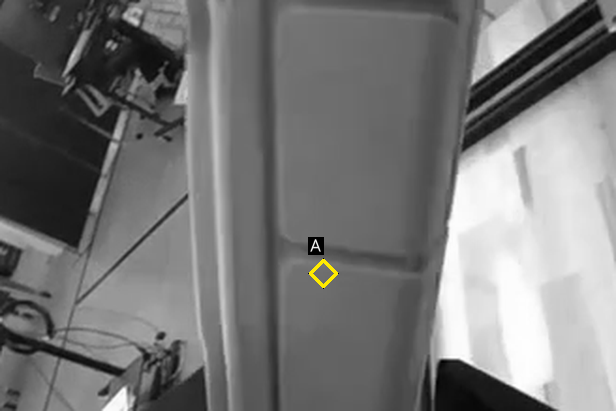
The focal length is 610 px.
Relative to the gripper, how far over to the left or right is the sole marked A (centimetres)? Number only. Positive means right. -0.6
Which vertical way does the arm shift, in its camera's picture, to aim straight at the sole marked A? up
